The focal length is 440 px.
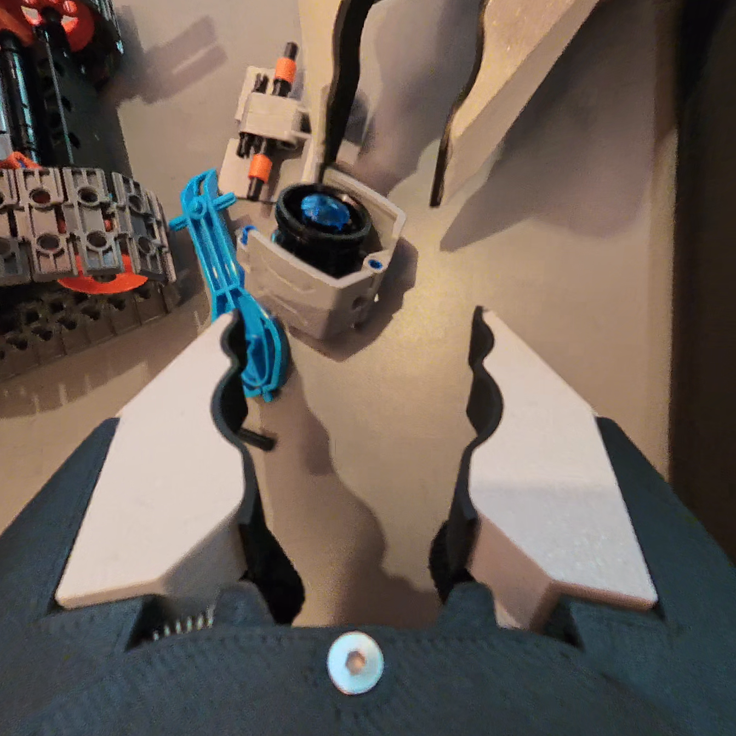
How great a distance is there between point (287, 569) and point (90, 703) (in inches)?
4.55

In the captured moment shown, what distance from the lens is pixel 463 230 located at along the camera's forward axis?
0.157 metres

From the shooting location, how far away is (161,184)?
0.602ft

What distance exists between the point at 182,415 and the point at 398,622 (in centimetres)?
10.6

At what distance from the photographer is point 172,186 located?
18.3cm

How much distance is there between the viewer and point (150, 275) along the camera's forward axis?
14.5 cm

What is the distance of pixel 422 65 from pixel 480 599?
0.182m

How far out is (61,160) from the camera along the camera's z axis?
5.98 inches

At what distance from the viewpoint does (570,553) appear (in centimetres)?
6.6

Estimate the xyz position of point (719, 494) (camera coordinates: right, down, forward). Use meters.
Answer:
(0.093, 0.033, 0.121)

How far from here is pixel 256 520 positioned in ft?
0.244

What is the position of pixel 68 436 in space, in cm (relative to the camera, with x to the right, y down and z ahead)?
(-12.3, 2.8, 17.9)

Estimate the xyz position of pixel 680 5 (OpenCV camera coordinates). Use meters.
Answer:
(0.107, -0.124, 0.150)

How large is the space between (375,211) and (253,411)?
0.084 metres

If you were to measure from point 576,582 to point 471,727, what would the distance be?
0.084 feet

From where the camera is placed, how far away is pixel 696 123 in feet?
0.449

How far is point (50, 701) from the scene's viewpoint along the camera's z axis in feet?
0.163
